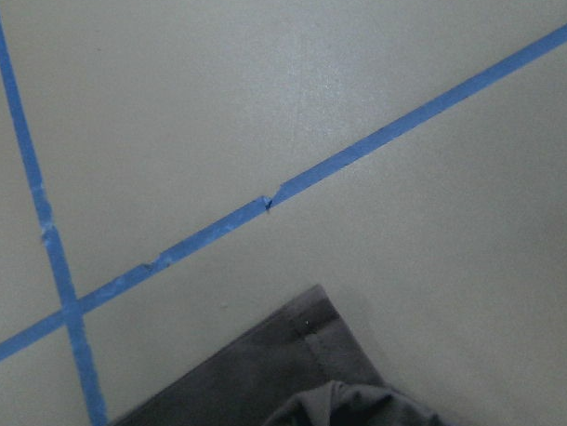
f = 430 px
[INFO] the shirt located at column 262, row 385 or the point at column 289, row 172 farther away: point at column 289, row 172
[INFO] the point at column 283, row 394 or the point at column 256, row 143 farther away: point at column 256, row 143
[INFO] the point at column 413, row 397 or the point at column 296, row 289 farther away: point at column 296, row 289
[INFO] the point at column 340, row 219 depth from viewpoint (metres): 0.234
